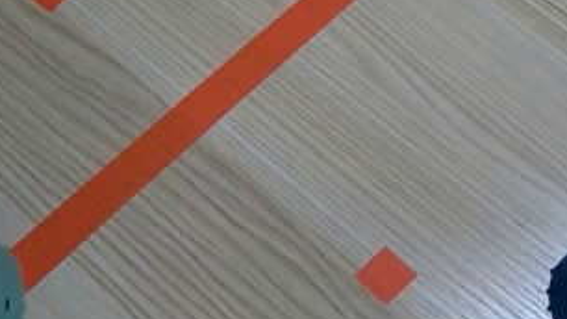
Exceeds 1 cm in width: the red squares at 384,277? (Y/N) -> Y
